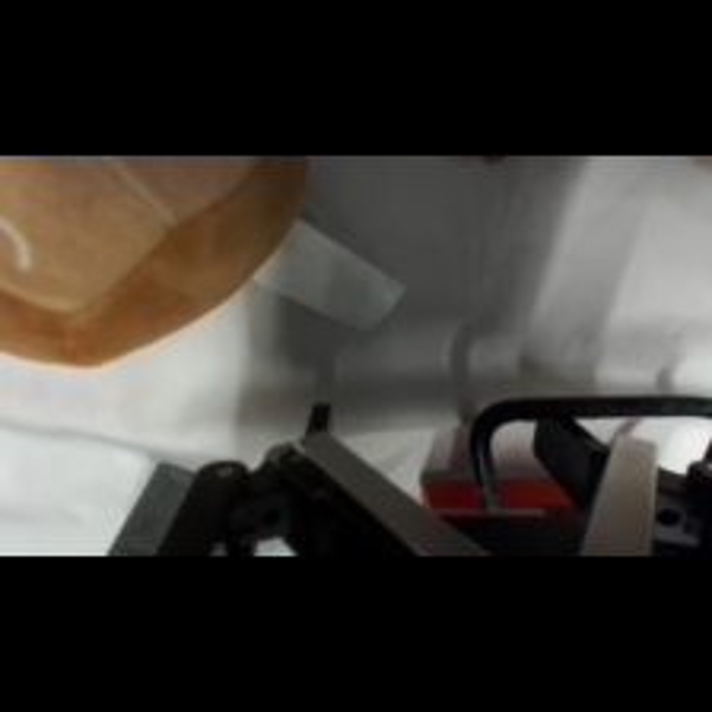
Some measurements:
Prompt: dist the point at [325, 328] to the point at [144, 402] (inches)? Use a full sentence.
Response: Taking depth into account, the point at [325, 328] and the point at [144, 402] are 3 in apart.

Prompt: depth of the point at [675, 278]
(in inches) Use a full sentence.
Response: The distance between the camera and the point at [675, 278] comes out to 6 in.

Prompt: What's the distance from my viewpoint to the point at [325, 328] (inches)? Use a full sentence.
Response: The point at [325, 328] has a depth from the camera of 6 in.

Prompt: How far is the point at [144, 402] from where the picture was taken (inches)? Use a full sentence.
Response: The point at [144, 402] appears at a camera distance of 7 in.

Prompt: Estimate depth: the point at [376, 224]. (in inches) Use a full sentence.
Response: The point at [376, 224] has a depth from the camera of 6 in.

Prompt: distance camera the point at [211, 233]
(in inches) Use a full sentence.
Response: Along the camera's viewing axis, the point at [211, 233] is 3 in out.

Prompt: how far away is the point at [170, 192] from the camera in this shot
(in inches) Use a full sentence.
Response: From where the picture was taken, the point at [170, 192] is about 3 in away.

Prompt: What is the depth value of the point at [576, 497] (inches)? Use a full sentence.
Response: Along the camera's viewing axis, the point at [576, 497] is 5 in out.

